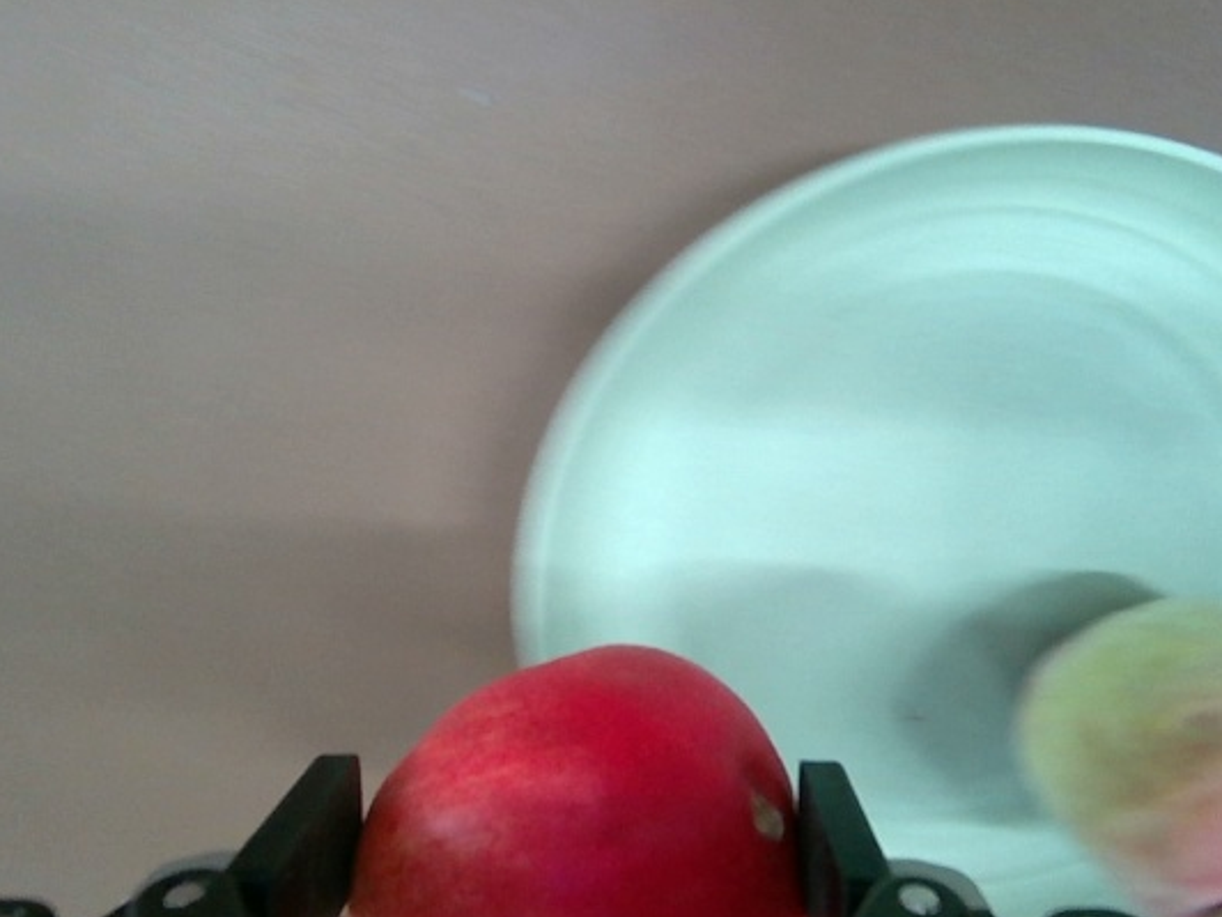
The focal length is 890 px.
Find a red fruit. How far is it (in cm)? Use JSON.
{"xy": [579, 849], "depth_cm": 12.3}
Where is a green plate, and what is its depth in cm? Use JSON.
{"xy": [972, 371], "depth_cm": 22.2}
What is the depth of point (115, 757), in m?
0.27
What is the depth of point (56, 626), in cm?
25.7
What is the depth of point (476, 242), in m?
0.22
